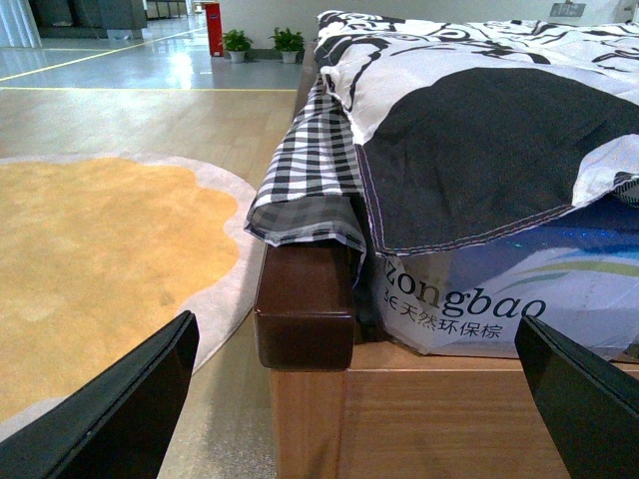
Please find the distance between the checked sheet seen at (310, 170) and the gripper's fingertips. A rough figure will do.

approx. 20 centimetres

